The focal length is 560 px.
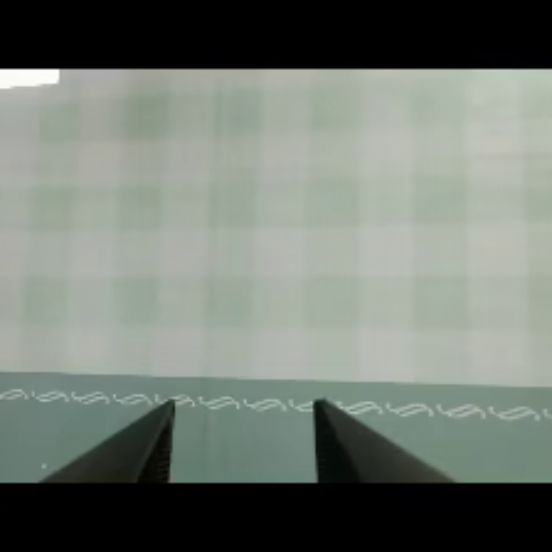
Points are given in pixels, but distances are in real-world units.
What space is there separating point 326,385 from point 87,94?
320 millimetres

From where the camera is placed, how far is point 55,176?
1.588 feet

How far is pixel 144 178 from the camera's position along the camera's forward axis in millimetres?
470

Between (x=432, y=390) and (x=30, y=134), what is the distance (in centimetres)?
39.4

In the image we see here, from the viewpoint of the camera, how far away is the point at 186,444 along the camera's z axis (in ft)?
1.41

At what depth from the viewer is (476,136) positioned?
425 mm

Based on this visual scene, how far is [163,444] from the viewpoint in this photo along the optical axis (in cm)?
17.3

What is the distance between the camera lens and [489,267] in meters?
0.41

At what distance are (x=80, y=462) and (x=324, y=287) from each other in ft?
1.03

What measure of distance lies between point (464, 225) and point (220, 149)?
0.651ft

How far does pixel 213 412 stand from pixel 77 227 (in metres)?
0.19

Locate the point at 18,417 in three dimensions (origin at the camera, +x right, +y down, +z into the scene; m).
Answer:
(-0.179, 0.090, 0.458)

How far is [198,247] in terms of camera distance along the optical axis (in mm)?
455

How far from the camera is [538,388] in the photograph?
39.2cm

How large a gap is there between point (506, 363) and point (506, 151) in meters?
0.16

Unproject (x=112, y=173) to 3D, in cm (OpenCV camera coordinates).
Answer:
(-10.7, -11.2, 47.6)

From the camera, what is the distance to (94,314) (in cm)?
46.6

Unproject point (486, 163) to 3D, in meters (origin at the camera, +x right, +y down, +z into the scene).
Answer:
(0.183, -0.106, 0.420)
